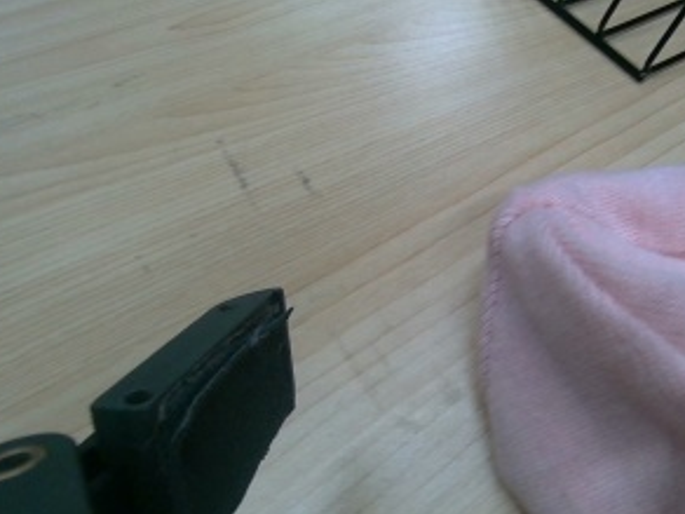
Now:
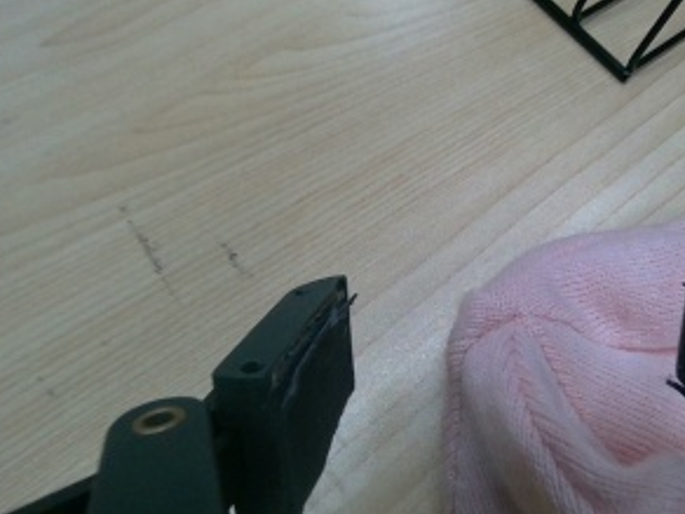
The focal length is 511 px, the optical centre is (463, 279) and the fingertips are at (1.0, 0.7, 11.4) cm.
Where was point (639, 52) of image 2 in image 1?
[651, 58]
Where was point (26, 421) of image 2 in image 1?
[123, 287]
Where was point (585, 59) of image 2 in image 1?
[607, 65]
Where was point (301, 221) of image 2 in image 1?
[365, 160]
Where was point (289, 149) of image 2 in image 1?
[359, 109]
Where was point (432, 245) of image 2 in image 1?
[475, 185]
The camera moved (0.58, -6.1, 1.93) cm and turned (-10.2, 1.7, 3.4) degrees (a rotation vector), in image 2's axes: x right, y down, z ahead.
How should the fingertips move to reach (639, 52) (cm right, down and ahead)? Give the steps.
Same point in image 1: (651, 58)
Lens distortion: small
Without the rotation = (651, 58) rotated by (10.2, -1.7, -3.4) degrees = (635, -69)
Disparity in y = -69 - 52 = -121 px
Pixels from centre = -69 - 279 = -348 px
Depth = (focal length * move down - pixels from centre * move ahead) / disparity = (511 * (-6.1) - (-348) * 1.93) / (-121) = (-3117.1 - (-671.64)) / (-121) = -2445.46 / (-121) = 20.2 cm
Right of the camera = (x - centre x) * depth / focal length = (639 - 463) * 20.2 / 511 = 7.0 cm
Down from the camera = (y - centre y) * depth / focal length = (52 - 279) * 20.2 / 511 = -9.0 cm
Offset = (right, down, depth) - fingertips = (7.0, -9.0, 20.2) - (1.0, 0.7, 11.4) = (6.0, -9.7, 8.8) cm
Between the fingers? no
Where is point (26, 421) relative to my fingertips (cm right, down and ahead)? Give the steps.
Same point in image 1: (123, 287)
Lens distortion: small
Without the rotation = (123, 287) rotated by (10.2, -1.7, -3.4) degrees = (96, 216)
Disparity in y = 216 - 421 = -205 px
Pixels from centre = 216 - 279 = -63 px
Depth = (focal length * move down - pixels from centre * move ahead) / disparity = (511 * (-6.1) - (-63) * 1.93) / (-205) = (-3117.1 - (-121.59)) / (-205) = -2995.51 / (-205) = 14.6 cm
Right of the camera = (x - centre x) * depth / focal length = (26 - 463) * 14.6 / 511 = -12.5 cm
Down from the camera = (y - centre y) * depth / focal length = (421 - 279) * 14.6 / 511 = 4.1 cm
Offset = (right, down, depth) - fingertips = (-12.5, 4.1, 14.6) - (1.0, 0.7, 11.4) = (-13.5, 3.4, 3.2) cm
Between the fingers? no
